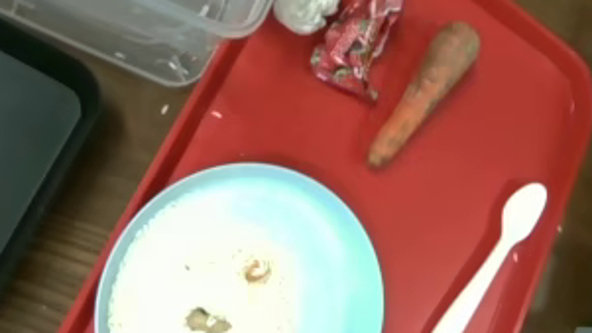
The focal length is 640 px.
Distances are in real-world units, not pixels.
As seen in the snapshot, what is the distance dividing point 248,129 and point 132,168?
0.079 m

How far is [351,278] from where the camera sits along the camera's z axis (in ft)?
1.445

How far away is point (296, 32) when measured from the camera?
1.478 feet

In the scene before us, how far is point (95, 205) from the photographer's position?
1.318 feet

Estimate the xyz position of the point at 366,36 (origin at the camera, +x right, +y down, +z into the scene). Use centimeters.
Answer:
(5.1, -9.3, 45.3)

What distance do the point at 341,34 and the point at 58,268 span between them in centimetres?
23.8

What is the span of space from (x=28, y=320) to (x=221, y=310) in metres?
0.110

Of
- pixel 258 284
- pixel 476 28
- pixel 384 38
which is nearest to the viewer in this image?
pixel 258 284

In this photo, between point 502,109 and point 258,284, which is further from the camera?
point 502,109

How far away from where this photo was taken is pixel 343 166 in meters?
0.456

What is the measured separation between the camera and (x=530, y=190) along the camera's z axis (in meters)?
0.494

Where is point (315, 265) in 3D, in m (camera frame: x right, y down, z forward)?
(0.014, 0.067, 0.436)

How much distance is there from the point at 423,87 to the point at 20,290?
290 mm

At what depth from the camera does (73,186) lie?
1.308ft

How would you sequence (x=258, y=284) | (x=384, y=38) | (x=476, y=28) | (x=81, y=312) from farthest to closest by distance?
(x=476, y=28), (x=384, y=38), (x=258, y=284), (x=81, y=312)

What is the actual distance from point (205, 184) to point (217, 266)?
0.174 feet

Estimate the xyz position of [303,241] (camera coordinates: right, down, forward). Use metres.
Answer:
(0.006, 0.050, 0.434)

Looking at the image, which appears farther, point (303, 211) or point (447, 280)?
point (447, 280)

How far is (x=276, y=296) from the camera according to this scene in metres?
0.424

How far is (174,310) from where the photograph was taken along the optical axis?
0.402 metres

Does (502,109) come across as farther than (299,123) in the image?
Yes

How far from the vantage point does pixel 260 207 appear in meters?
0.425

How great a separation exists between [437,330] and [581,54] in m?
0.276
